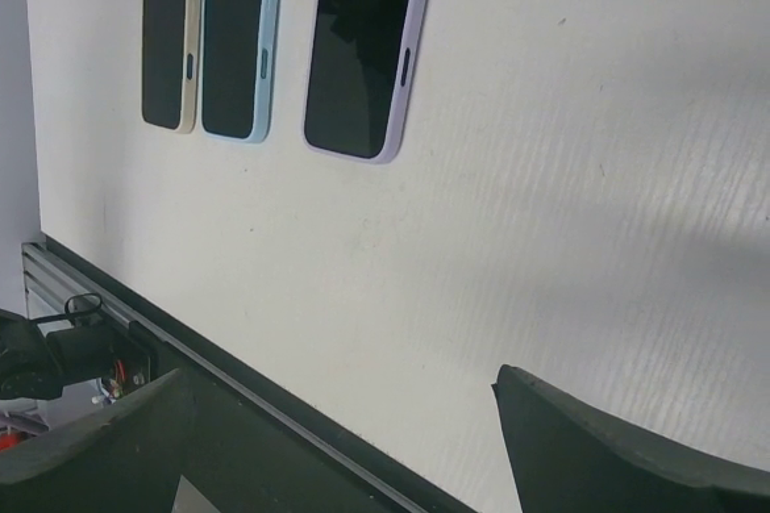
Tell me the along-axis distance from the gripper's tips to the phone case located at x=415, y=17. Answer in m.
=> 0.209
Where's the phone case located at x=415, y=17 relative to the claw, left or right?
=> right
